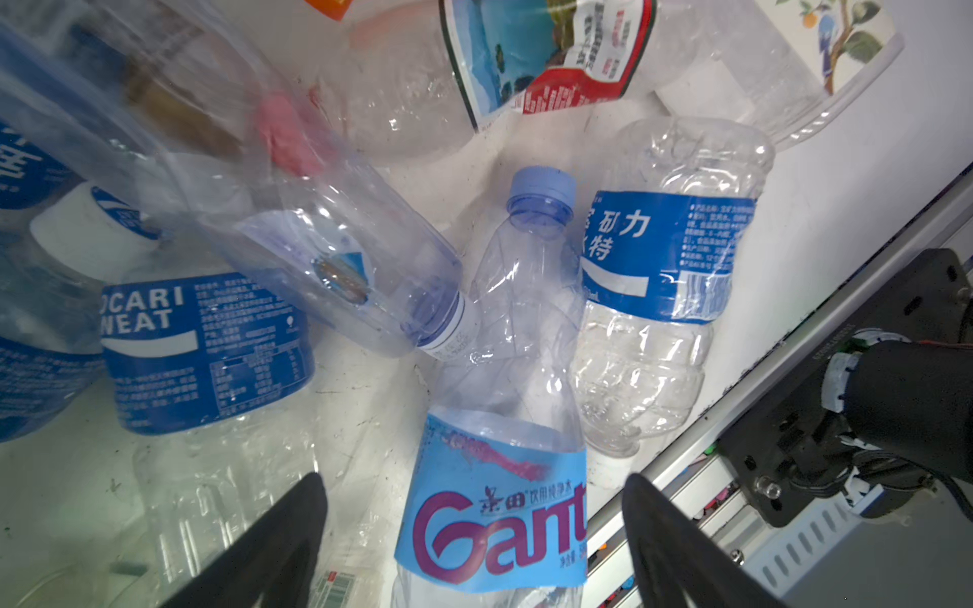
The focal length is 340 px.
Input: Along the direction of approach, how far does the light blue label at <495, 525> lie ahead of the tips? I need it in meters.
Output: Approximately 0.009 meters.
